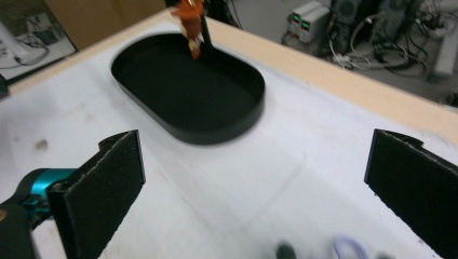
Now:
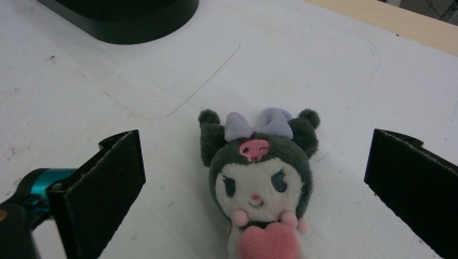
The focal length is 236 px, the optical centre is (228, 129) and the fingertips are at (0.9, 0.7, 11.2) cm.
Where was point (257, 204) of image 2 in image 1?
out of view
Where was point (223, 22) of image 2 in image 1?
[288, 129]
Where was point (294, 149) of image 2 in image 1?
out of view
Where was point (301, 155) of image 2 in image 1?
out of view
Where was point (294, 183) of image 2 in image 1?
out of view
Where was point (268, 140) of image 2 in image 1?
out of view
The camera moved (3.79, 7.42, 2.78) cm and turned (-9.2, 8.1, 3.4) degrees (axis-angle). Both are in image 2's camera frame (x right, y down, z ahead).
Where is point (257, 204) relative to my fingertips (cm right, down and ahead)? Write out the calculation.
In image 1: out of view, so can't triangulate
Depth by eye ≈ 12.5 cm
Right of the camera = (x − centre x) × depth / focal length = (257 − 228) × 12.5 / 236 = 1.5 cm
Down from the camera = (y − centre y) × depth / focal length = (204 − 129) × 12.5 / 236 = 4.0 cm
From the fingertips = (right, down, depth) − fingertips = (1.5, 4.0, 12.5) − (0.9, 0.7, 11.2) = (0.6, 3.3, 1.3) cm
Between the fingers? no
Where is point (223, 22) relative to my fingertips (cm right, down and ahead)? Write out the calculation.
In image 1: (288, 129)
Lens distortion: small
With the camera's turn undone = (288, 129) rotated by (9.2, -8.1, -3.4) degrees = (253, 89)
Shift in y = 89 − 22 = 67 px
Pixels from centre = 89 − 129 = -40 px
Depth = (focal length × move down − pixels from centre × move ahead) / shift = (236 × 7.42 − (-40) × 2.78) / 67 = (1751.12 − (-111.2)) / 67 = 1862.32 / 67 = 27.8 cm
Right of the camera = (x − centre x) × depth / focal length = (223 − 228) × 27.8 / 236 = -0.6 cm
Down from the camera = (y − centre y) × depth / focal length = (22 − 129) × 27.8 / 236 = -12.6 cm
From the fingertips = (right, down, depth) − fingertips = (-0.6, -12.6, 27.8) − (0.9, 0.7, 11.2) = (-1.5, -13.3, 16.6) cm
Between the fingers? no
